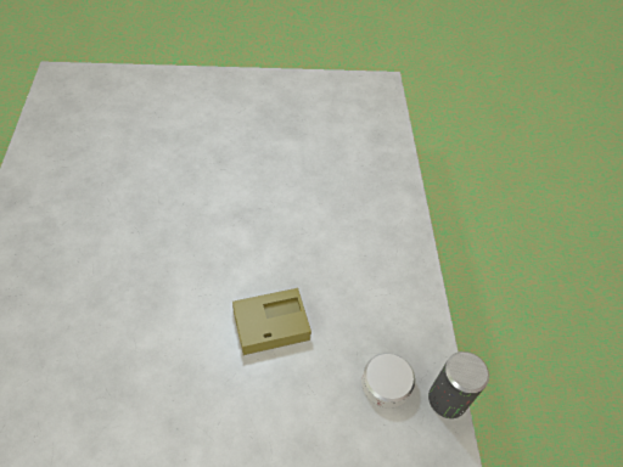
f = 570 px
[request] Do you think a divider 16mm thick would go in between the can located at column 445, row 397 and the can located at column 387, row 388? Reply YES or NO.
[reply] YES
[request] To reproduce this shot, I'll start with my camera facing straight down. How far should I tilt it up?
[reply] about 37°
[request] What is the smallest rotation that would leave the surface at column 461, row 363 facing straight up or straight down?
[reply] about 0°
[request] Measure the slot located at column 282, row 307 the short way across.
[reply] about 29mm
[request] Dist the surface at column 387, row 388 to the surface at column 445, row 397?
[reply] about 94mm
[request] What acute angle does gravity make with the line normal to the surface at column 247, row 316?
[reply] about 0°
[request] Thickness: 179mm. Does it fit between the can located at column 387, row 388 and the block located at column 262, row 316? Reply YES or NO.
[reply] NO
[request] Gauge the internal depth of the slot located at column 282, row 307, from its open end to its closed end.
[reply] about 10mm
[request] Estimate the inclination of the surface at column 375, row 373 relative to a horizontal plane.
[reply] about 0°
